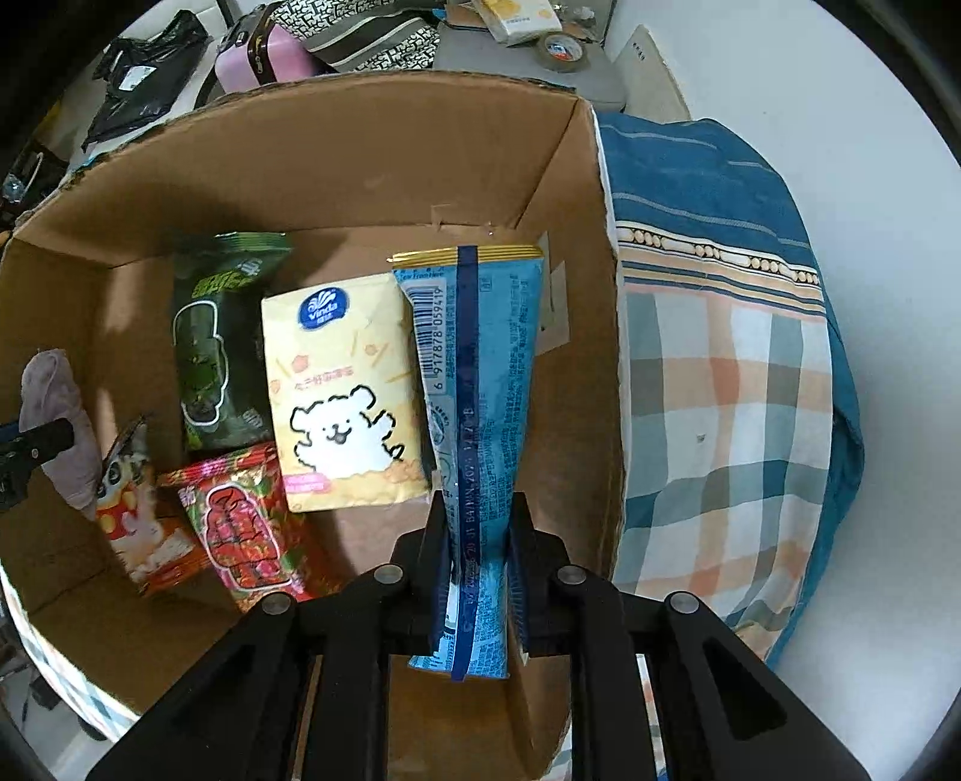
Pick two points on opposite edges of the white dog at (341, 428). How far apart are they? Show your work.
Physical size ≈ 3.2 cm
Edge pixels: (330, 396), (358, 474)
Size in the image = √((358 - 330)² + (474 - 396)²) = 83 px
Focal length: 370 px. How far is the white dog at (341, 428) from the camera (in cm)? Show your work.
Depth = focal length · physical size / size in the image = 370 · 3.2 / 83 = 14.3 cm
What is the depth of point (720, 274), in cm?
19.3
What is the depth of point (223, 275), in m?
0.135
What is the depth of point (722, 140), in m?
0.195
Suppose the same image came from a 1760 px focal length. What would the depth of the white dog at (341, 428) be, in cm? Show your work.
Depth = focal length · physical size / size in the image = 1760 · 3.2 / 83 = 67.9 cm
